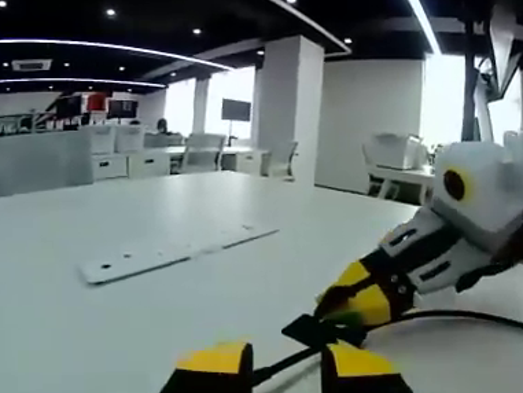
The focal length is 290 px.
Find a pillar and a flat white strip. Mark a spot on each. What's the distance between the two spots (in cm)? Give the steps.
Pillar: at (287, 107), depth ≈ 420.9 cm
Flat white strip: at (176, 252), depth ≈ 33.6 cm
Gap across the image ≈ 152.4 cm
Depth gap = 420.9 - 33.6 = 387.3 cm
Straight-line distance = sqrt(gap across the image^2 + depth gap^2) = sqrt(152.4^2 + 387.3^2) = 416.2 cm
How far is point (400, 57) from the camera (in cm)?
427.3
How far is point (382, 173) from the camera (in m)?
2.185
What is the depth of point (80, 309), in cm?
19.4
